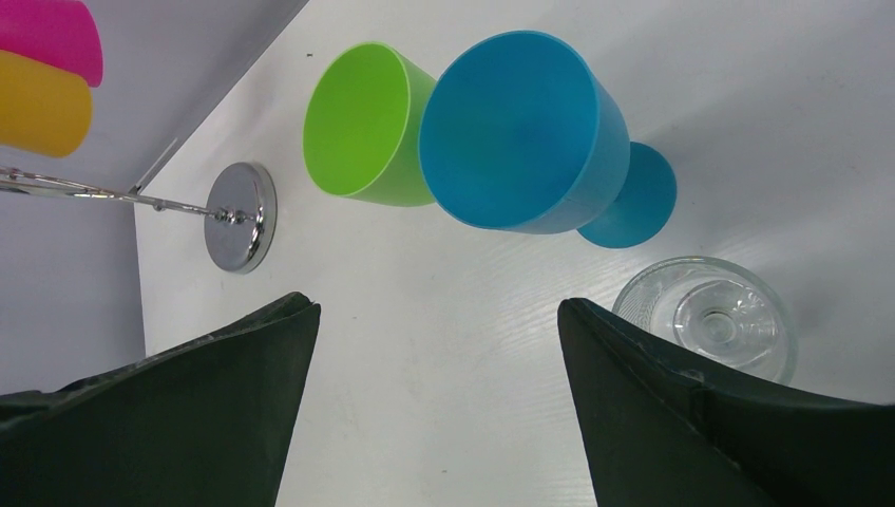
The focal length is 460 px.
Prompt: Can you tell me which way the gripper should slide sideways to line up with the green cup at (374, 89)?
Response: left

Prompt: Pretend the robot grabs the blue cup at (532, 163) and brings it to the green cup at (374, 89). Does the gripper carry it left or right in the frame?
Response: left

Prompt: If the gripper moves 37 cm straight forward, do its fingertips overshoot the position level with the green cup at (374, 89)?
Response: yes

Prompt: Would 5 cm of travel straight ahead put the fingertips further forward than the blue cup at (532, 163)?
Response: no

